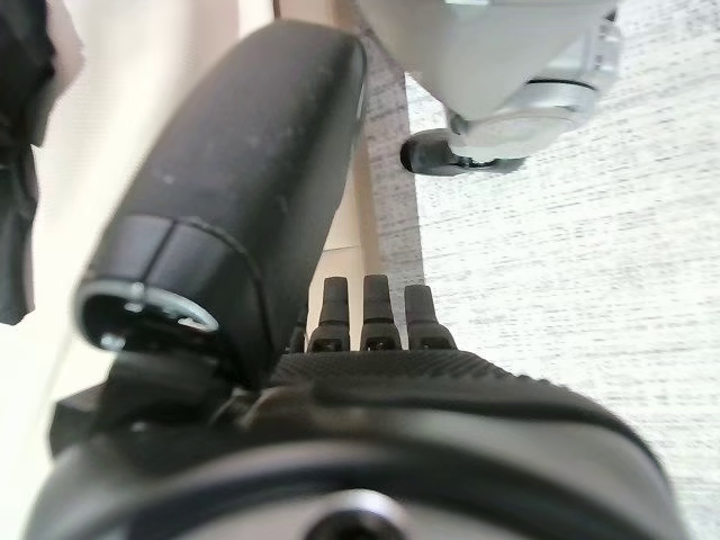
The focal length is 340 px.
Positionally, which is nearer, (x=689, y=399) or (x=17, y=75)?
(x=17, y=75)

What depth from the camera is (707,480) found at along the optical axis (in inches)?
23.52

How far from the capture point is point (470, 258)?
70.0 cm

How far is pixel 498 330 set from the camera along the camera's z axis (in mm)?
699

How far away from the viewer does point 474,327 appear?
28.30 inches

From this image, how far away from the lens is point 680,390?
1.936 ft

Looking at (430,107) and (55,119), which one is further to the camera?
(430,107)

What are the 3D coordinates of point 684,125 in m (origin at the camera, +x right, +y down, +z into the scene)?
(0.566, -0.225, 0.539)

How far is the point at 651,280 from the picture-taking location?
1.927 feet

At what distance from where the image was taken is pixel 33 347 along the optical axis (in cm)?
37.0

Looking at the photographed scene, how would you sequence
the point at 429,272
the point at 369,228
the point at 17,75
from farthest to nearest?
1. the point at 429,272
2. the point at 369,228
3. the point at 17,75

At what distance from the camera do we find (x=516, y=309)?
68.0 centimetres

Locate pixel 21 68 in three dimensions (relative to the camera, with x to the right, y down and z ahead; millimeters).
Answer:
(-274, -175, 299)

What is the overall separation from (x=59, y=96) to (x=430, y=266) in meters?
0.64

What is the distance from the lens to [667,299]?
0.58m

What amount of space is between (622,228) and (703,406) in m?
0.34

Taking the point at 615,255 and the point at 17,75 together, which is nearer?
the point at 17,75

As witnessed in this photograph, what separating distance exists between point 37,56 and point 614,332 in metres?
0.89

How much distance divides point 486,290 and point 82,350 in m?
0.67

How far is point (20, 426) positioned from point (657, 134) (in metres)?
0.99

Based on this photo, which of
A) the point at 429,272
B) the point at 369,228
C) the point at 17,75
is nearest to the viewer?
the point at 17,75

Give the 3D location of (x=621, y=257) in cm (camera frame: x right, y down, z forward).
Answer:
(50.8, -1.5, 60.0)

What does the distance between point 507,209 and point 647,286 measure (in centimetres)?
26.3
